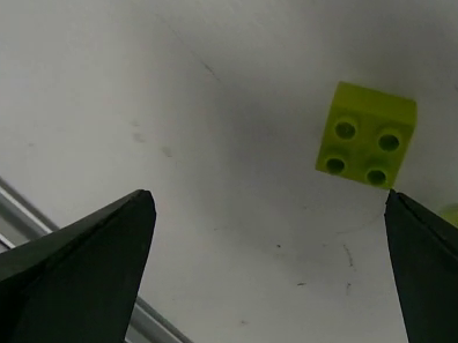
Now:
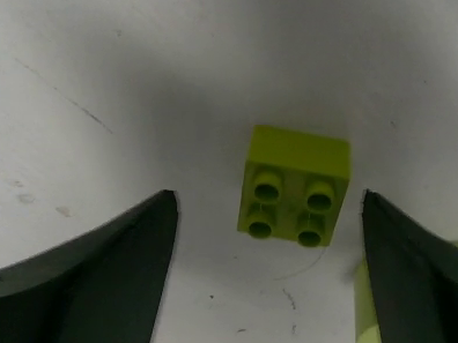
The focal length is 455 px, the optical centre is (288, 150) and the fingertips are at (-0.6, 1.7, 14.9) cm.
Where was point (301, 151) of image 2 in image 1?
[376, 103]
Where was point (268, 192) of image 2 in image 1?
[347, 130]
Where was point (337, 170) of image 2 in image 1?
[405, 118]
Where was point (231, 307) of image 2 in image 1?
[294, 260]
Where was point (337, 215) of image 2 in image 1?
[402, 156]
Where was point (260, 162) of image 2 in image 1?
[342, 107]
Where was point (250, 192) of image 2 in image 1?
[331, 130]
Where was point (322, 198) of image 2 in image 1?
[391, 138]
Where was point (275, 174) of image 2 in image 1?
[353, 119]
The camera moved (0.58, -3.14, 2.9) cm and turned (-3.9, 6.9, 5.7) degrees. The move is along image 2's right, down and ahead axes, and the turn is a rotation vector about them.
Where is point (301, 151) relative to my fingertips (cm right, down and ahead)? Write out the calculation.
Same point in image 1: (376, 103)
Lens distortion: small
With the camera's turn undone = (376, 103) rotated by (3.9, -6.9, -5.7) degrees = (314, 67)
Shift in y = 67 - 151 = -84 px
Pixels from centre = 67 - 150 = -83 px
Depth = (focal length × move down - pixels from centre × move ahead) / shift = (455 × (-3.14) - (-83) × 2.9) / (-84) = (-1428.7 - (-240.7)) / (-84) = -1188 / (-84) = 14.1 cm
Right of the camera = (x - centre x) × depth / focal length = (301 - 288) × 14.1 / 455 = 0.4 cm
Down from the camera = (y - centre y) × depth / focal length = (151 - 150) × 14.1 / 455 = 0.0 cm
From the fingertips = (right, down, depth) - fingertips = (0.4, 0.0, 14.1) - (-0.6, 1.7, 14.9) = (1.0, -1.7, -0.8) cm
Would the fingertips close on that exact spot? maybe
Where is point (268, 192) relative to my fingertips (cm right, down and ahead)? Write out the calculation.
Same point in image 1: (347, 130)
Lens distortion: small
With the camera's turn undone = (347, 130) rotated by (3.9, -6.9, -5.7) degrees = (288, 96)
Shift in y = 96 - 192 = -96 px
Pixels from centre = 96 - 150 = -54 px
Depth = (focal length × move down - pixels from centre × move ahead) / shift = (455 × (-3.14) - (-54) × 2.9) / (-96) = (-1428.7 - (-156.6)) / (-96) = -1272.1 / (-96) = 13.3 cm
Right of the camera = (x - centre x) × depth / focal length = (268 - 288) × 13.3 / 455 = -0.6 cm
Down from the camera = (y - centre y) × depth / focal length = (192 - 150) × 13.3 / 455 = 1.2 cm
From the fingertips = (right, down, depth) - fingertips = (-0.6, 1.2, 13.3) - (-0.6, 1.7, 14.9) = (0.0, -0.5, -1.6) cm
Would the fingertips close on that exact spot? maybe
